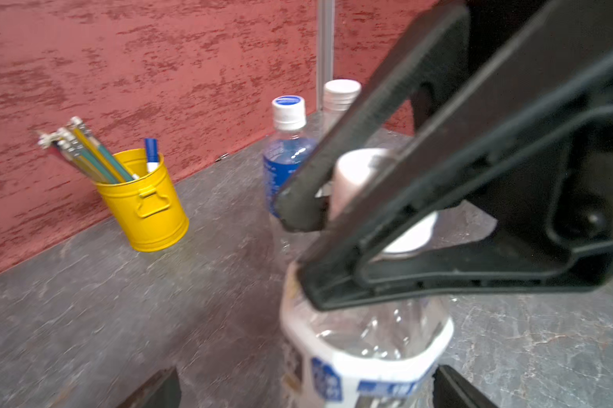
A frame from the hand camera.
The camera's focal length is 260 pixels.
how wide the ribbed white cap seen at (289, 107) is?
(A) 0.4 in
(B) 1.2 in
(C) 2.2 in
(D) 0.7 in
B
When you look at this picture and think about how far things are from the camera, which would you say is nearer, the yellow pencil cup or the ribbed white cap seen at (289, 107)?
(A) the yellow pencil cup
(B) the ribbed white cap
B
how far is it the yellow pencil cup seen at (144, 205) to the blue-labelled bottle seen at (289, 146)
(A) 4.4 in
(B) 18.1 in
(C) 36.5 in
(D) 9.0 in
D
